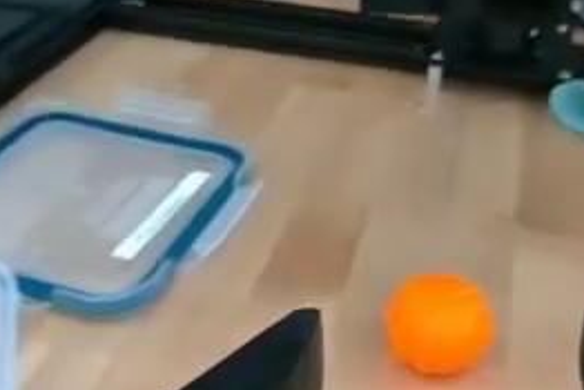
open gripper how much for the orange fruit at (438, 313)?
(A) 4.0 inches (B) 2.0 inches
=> B
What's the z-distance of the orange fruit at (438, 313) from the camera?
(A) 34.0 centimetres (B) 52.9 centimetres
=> A
